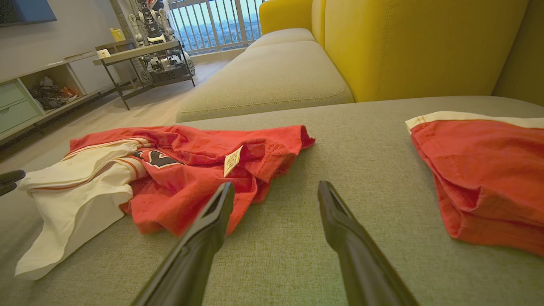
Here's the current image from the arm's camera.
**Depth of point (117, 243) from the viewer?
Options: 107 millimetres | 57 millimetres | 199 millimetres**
199 millimetres

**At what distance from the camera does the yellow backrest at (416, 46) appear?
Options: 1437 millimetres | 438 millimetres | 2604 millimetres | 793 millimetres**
438 millimetres

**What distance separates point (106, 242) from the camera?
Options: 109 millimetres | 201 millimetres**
201 millimetres

